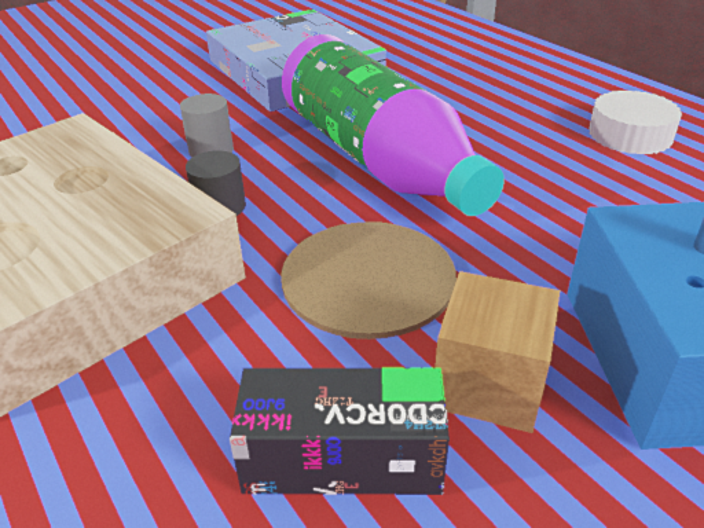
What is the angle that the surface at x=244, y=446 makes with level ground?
About 89 degrees
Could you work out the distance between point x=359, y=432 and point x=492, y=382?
About 2.4 inches
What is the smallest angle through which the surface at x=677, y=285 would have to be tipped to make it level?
About 0 degrees
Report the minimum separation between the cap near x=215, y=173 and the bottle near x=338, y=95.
About 2.6 inches
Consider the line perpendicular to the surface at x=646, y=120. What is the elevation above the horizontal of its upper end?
About 88 degrees
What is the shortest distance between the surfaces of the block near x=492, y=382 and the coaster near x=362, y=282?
About 0.6 inches
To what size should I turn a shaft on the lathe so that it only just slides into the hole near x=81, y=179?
About 1.1 inches
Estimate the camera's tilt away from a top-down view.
About 51 degrees
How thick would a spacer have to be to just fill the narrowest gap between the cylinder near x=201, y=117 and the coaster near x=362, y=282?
About 4.5 inches
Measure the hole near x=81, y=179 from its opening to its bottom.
About 0.2 inches
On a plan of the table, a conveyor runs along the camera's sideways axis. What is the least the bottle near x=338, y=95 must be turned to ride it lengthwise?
About 59 degrees
